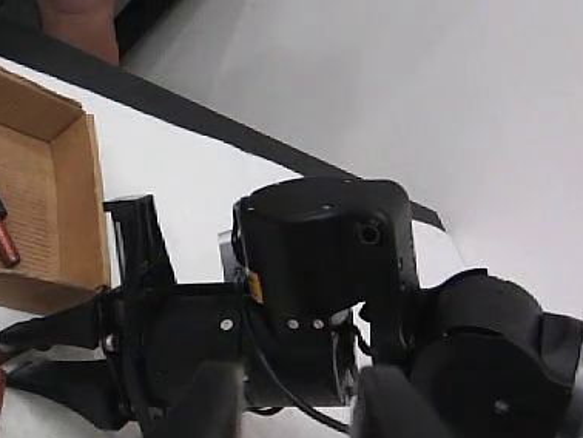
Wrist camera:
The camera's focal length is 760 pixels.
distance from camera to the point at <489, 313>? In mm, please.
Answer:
348 millimeters.
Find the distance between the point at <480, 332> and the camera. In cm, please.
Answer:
34.1 centimeters.
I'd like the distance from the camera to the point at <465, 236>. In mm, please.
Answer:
1024 millimeters.
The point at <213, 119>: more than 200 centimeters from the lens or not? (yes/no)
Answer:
No.
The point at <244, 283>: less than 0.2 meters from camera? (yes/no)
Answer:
No.
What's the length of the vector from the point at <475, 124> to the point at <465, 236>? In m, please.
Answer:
0.156 meters.
